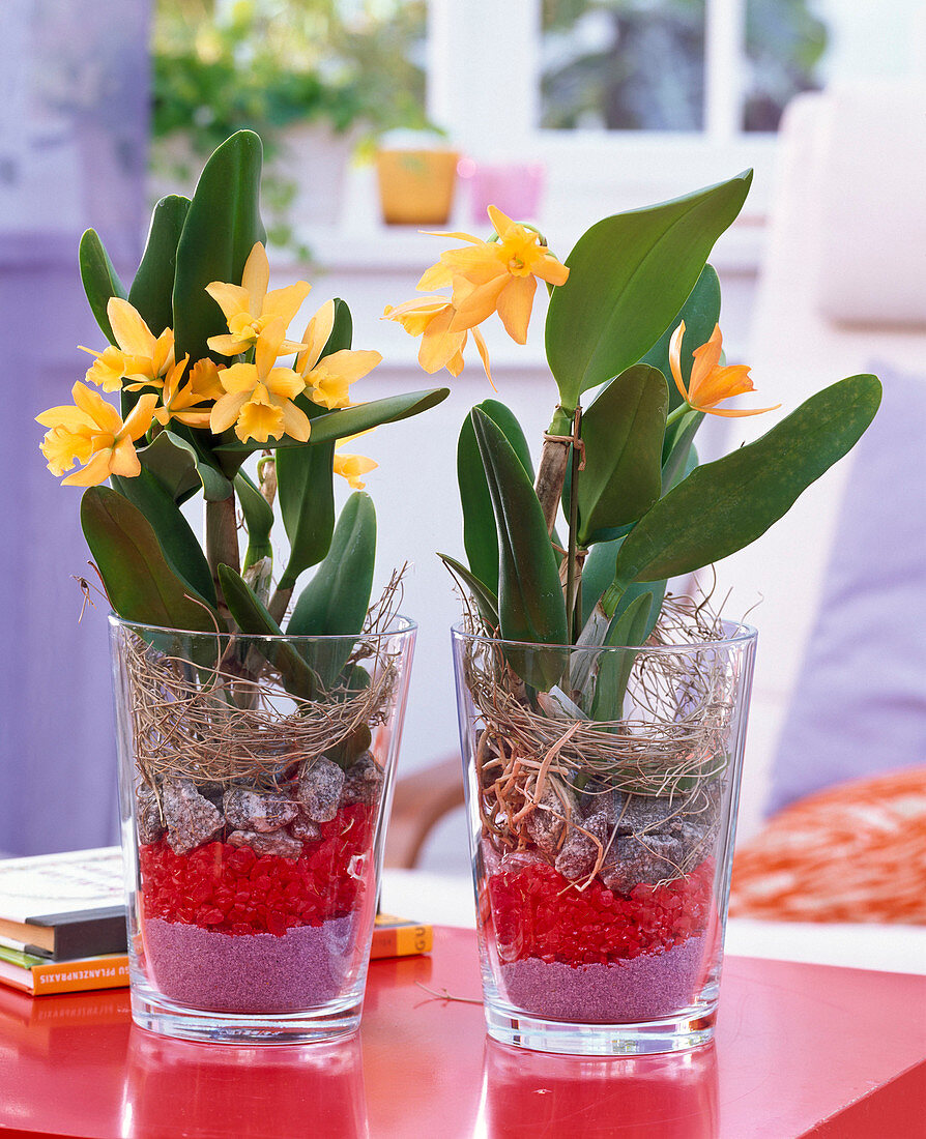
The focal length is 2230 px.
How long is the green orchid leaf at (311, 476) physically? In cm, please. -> about 16.0 cm
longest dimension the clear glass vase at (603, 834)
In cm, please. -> about 20.9 cm
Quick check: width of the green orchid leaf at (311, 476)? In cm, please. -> about 3.1 cm
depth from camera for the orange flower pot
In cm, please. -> about 351.8 cm
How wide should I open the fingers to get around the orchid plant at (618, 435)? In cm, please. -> about 25.5 cm
